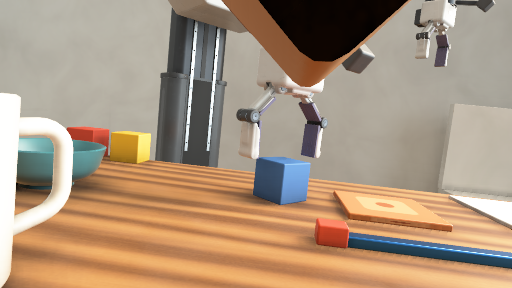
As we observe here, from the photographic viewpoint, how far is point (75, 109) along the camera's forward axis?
2.33 metres

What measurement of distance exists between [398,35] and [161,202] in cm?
218.1

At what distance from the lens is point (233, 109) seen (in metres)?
2.23

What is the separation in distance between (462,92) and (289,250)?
2.31 metres

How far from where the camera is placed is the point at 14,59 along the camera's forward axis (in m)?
2.35

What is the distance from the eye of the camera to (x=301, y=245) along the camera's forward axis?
264mm

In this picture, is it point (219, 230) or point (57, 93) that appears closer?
point (219, 230)

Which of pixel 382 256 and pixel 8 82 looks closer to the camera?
pixel 382 256

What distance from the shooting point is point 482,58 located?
206.3 centimetres

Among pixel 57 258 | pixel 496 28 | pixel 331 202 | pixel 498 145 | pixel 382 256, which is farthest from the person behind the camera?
pixel 496 28

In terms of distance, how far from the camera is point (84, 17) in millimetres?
2273

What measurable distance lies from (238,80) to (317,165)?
0.81 m

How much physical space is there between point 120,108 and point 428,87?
2.13 m

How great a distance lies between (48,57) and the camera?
2321 millimetres

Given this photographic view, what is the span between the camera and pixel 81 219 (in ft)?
0.89

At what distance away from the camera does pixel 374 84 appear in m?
2.13

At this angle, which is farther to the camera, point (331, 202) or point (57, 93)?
point (57, 93)

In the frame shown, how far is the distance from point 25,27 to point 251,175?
8.514 feet

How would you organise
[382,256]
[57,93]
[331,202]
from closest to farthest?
[382,256] < [331,202] < [57,93]

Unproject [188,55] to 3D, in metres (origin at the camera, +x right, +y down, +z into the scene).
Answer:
(-0.218, -0.286, 1.029)

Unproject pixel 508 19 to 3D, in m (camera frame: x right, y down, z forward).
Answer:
(1.607, -0.793, 2.030)

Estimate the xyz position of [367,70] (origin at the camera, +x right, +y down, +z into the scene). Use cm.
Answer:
(74.5, -49.1, 213.2)

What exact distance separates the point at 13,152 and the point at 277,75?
260 millimetres
